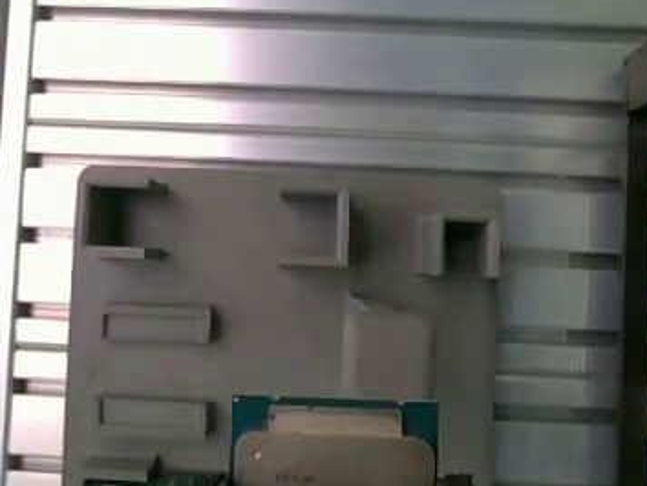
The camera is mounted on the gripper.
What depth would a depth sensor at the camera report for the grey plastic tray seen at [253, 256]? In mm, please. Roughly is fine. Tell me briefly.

Looks like 371 millimetres.

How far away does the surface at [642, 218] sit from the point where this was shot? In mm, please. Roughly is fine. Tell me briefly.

361 millimetres, roughly.

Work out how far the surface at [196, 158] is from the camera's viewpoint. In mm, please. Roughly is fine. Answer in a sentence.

The surface at [196, 158] sits about 379 millimetres away.

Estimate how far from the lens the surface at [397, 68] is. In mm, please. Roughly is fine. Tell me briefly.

381 millimetres.

